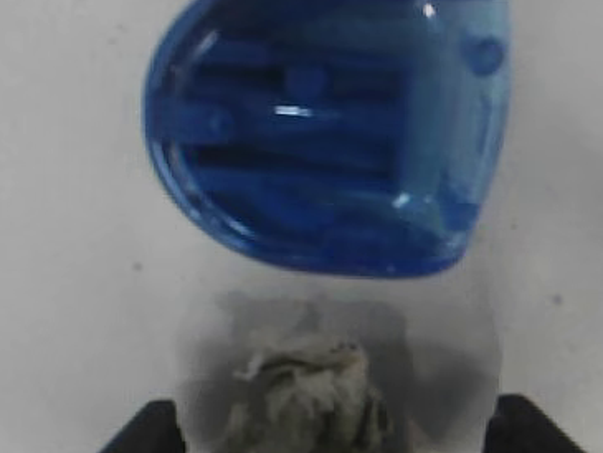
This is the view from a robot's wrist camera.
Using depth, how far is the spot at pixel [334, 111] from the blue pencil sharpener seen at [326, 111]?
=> 0.1 centimetres
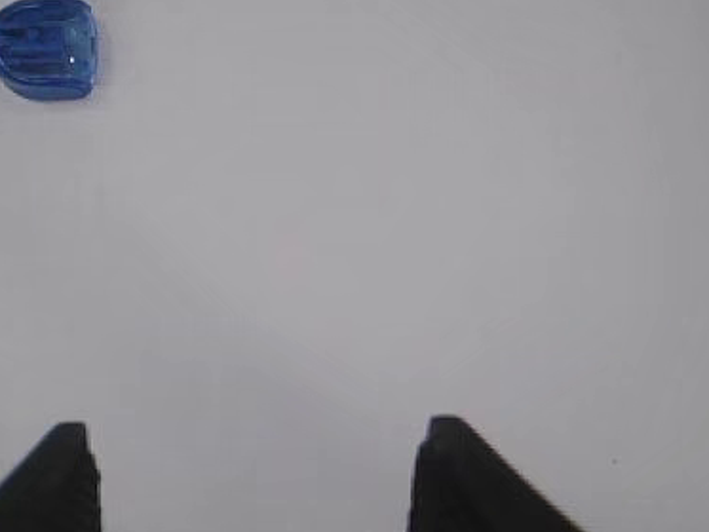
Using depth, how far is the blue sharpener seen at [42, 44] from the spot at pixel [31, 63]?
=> 0.9 centimetres
